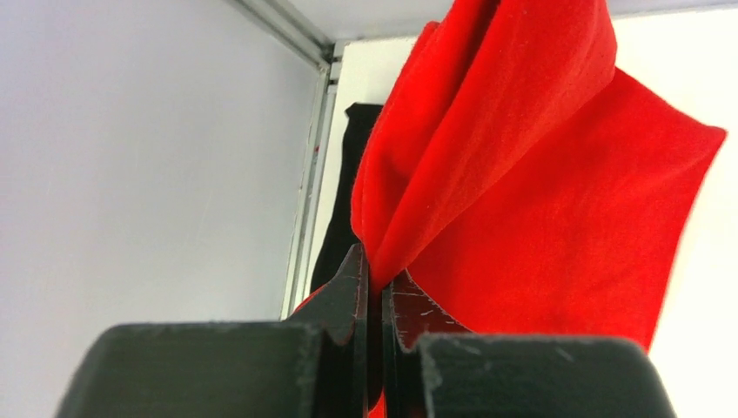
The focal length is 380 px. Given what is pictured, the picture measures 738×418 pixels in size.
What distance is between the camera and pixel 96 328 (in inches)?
11.69

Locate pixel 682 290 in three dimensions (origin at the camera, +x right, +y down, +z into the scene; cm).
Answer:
(23.9, 6.3, 28.8)

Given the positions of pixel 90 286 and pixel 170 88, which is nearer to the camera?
pixel 90 286

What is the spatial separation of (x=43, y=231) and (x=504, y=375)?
330mm

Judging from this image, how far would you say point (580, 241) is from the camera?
30.5 centimetres

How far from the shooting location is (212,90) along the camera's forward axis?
36.4 cm

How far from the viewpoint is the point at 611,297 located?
0.298m

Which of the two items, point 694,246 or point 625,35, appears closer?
point 694,246

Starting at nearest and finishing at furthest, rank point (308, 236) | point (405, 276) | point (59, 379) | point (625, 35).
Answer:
point (405, 276)
point (59, 379)
point (625, 35)
point (308, 236)

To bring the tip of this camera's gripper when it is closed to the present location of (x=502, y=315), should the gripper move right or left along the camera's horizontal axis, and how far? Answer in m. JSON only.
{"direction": "right", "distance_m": 0.104}

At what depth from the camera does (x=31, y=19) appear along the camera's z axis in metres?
0.238

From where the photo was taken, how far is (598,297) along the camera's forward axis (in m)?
0.300

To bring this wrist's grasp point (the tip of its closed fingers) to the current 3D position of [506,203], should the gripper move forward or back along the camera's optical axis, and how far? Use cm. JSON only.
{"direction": "forward", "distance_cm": 16.6}

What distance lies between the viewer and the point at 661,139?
0.298m

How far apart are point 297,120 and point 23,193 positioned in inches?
11.30

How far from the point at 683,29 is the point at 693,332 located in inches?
9.61

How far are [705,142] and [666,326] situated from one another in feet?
0.482

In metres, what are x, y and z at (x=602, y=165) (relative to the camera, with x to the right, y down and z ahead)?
(0.188, -0.036, 0.308)

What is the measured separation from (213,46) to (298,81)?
0.126 meters

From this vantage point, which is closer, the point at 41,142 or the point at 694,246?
the point at 41,142

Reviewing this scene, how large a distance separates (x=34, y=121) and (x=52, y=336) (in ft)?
0.503

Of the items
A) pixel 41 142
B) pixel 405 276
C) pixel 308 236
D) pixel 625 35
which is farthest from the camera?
pixel 308 236

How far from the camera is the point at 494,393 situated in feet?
0.099

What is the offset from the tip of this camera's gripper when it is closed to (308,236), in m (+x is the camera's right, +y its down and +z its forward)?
(-0.082, 0.015, 0.315)

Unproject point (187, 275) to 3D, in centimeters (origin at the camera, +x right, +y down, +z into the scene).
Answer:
(-18.4, 6.5, 36.6)

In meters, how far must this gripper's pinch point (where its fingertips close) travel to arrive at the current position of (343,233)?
0.240

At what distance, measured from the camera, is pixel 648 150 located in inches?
11.81
